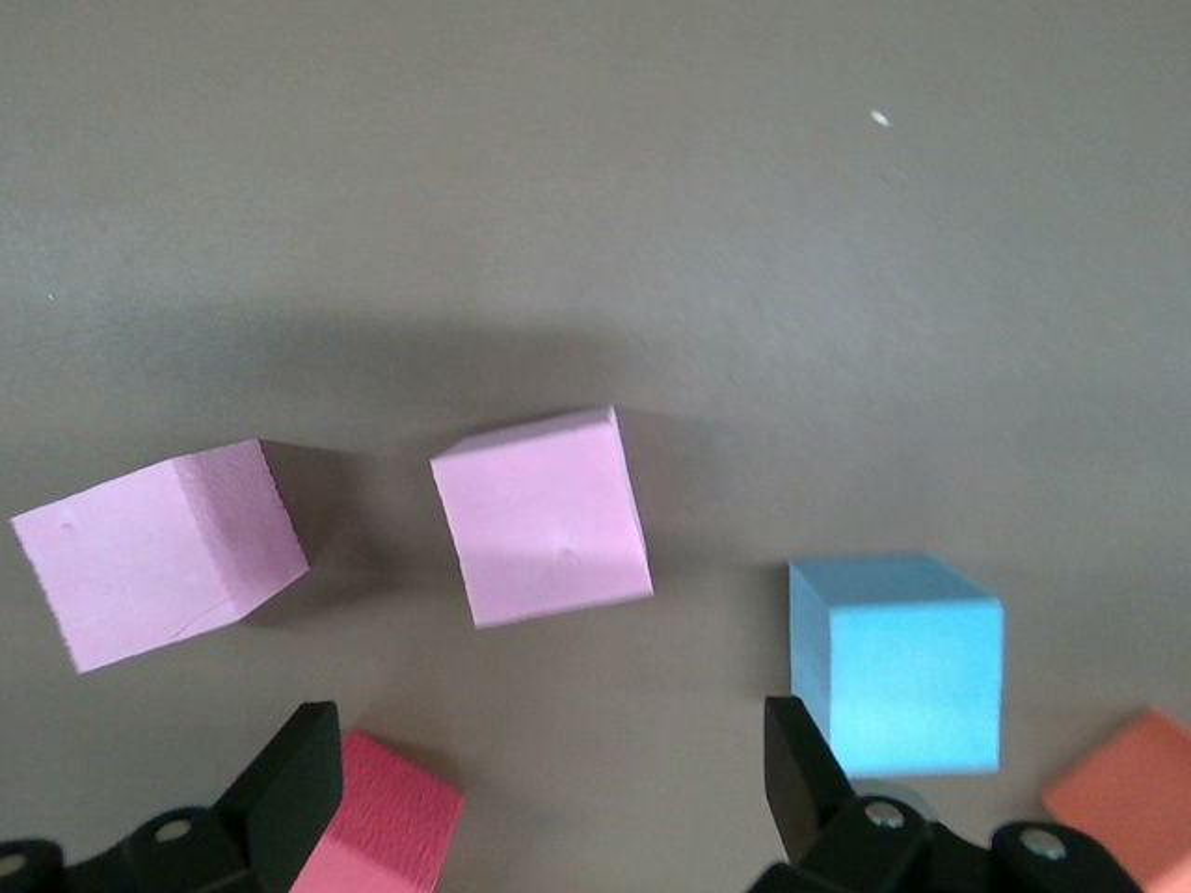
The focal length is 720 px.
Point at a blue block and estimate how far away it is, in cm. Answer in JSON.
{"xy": [896, 637], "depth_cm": 24.4}
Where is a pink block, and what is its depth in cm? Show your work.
Pixel: (151, 559)
Endpoints: (133, 474), (194, 636)
Apparent size = sqrt((194 - 133)^2 + (636 - 474)^2) = 173 px
Physical size: about 6.0 cm
Distance = focal length * physical size / apparent size = 720 * 6.0 / 173 = 25.0 cm
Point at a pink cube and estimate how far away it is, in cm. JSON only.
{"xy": [386, 838], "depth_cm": 27.6}
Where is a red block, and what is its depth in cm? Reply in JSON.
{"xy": [1126, 795], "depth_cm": 28.2}
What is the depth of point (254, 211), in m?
0.284
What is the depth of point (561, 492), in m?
0.236
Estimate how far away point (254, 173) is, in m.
0.282
